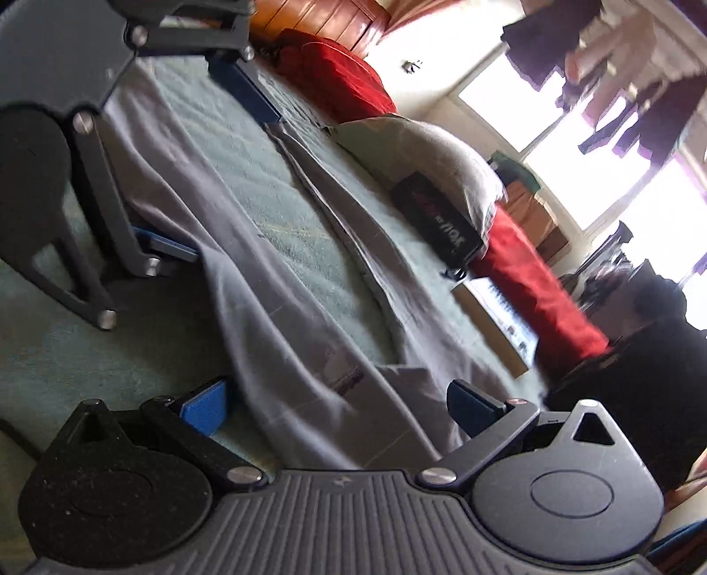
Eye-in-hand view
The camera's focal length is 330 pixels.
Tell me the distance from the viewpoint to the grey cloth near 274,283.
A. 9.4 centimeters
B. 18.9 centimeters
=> B
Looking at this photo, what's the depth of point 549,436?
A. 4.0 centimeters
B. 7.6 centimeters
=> B
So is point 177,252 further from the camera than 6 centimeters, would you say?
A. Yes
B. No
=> A
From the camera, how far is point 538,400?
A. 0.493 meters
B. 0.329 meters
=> A
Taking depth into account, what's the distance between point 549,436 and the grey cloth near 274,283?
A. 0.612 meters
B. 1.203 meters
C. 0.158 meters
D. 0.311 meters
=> C
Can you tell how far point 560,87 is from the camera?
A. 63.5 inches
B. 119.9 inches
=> A
